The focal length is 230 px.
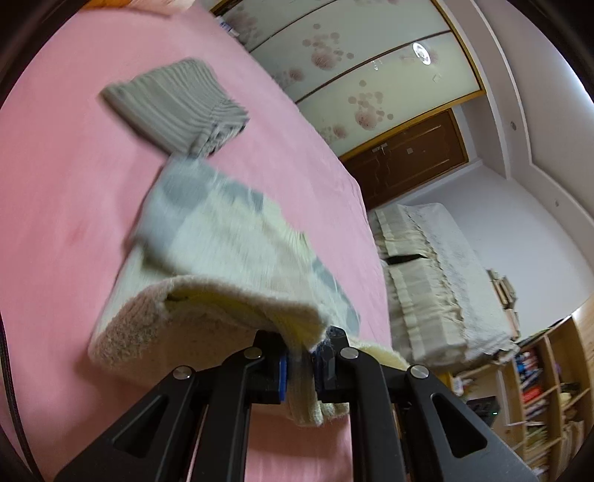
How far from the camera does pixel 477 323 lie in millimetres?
1011

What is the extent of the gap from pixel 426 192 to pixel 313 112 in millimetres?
1951

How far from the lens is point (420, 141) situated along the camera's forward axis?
242.6 cm

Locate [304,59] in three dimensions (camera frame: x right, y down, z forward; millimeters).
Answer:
(79, -1730, 1517)

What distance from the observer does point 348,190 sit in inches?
48.51

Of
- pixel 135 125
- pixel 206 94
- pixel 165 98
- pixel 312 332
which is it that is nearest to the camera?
pixel 312 332

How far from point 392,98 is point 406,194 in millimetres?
1599

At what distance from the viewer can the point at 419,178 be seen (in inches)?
109.51

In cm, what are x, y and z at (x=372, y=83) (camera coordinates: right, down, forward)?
(69.8, -153.9, 159.1)

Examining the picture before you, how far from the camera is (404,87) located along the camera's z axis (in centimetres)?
154.8

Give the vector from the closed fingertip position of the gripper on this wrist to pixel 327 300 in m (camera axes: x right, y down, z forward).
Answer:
(0.064, 0.064, 0.316)

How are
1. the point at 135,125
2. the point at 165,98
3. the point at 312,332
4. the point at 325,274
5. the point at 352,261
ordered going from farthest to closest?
1. the point at 352,261
2. the point at 325,274
3. the point at 165,98
4. the point at 135,125
5. the point at 312,332

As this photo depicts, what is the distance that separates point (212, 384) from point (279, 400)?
0.023 m

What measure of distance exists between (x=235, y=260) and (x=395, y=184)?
124.01 inches

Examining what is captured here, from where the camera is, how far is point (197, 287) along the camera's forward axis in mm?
86

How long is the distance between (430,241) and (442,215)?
49.4 centimetres

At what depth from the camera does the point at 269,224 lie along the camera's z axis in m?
0.385

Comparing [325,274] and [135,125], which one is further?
[325,274]

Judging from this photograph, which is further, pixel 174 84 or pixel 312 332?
pixel 174 84

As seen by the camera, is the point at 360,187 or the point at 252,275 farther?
the point at 360,187

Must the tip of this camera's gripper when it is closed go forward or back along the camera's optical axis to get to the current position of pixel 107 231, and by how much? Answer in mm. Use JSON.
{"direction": "forward", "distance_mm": 31}

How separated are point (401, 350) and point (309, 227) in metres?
1.034

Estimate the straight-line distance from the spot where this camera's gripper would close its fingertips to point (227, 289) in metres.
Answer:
0.057

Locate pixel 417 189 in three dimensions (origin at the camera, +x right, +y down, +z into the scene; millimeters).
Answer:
(1750, -887, 2872)

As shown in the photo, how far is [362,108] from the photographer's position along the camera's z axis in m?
1.778

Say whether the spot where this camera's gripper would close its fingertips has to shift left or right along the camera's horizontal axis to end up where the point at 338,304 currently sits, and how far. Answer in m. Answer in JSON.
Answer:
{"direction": "right", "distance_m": 0.092}

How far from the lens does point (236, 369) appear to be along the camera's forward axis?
6.7cm
